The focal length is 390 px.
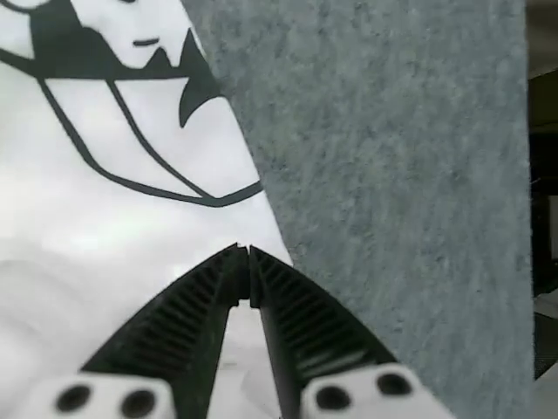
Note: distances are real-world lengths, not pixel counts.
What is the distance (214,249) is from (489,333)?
0.673 ft

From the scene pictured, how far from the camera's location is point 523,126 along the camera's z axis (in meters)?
0.26

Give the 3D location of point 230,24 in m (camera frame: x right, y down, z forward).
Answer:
(-0.018, -0.076, 0.169)

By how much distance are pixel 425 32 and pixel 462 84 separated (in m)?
0.04

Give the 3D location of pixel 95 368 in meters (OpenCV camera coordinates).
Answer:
(-0.037, 0.034, 0.082)

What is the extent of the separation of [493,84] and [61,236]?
250 mm

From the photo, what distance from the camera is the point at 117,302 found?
15.8 centimetres

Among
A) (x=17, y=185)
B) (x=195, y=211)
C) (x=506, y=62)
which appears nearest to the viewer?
(x=17, y=185)

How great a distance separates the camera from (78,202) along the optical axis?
0.15 m

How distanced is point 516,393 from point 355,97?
25.2 cm

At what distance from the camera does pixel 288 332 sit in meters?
0.09

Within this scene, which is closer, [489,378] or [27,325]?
[27,325]

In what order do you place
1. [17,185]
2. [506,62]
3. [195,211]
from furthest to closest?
1. [506,62]
2. [195,211]
3. [17,185]

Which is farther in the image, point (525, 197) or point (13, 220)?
point (525, 197)

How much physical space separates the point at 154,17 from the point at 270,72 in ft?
0.17

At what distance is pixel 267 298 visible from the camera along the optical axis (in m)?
0.11

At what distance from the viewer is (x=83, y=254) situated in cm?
15.1

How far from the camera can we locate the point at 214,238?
6.85 inches

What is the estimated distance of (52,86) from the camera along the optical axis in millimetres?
142

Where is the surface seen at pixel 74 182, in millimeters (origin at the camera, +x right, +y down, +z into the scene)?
(-74, -8, 148)

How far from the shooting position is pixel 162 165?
0.16 m

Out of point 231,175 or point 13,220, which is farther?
point 231,175

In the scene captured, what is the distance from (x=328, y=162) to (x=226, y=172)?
0.175ft
